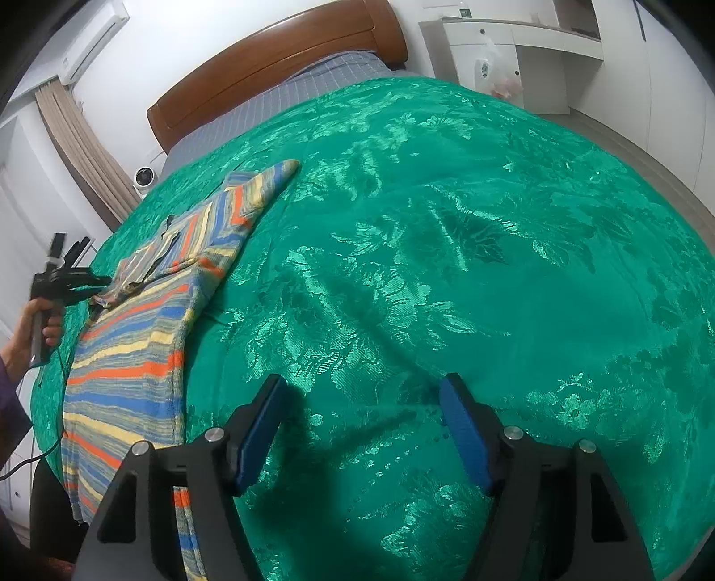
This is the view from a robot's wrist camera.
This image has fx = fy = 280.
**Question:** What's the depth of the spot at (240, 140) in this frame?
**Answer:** approximately 75.1 centimetres

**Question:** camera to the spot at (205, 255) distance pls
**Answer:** approximately 20.1 centimetres

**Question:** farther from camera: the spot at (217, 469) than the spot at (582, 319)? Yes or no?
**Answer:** no

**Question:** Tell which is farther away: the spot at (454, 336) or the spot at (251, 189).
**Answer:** the spot at (251, 189)

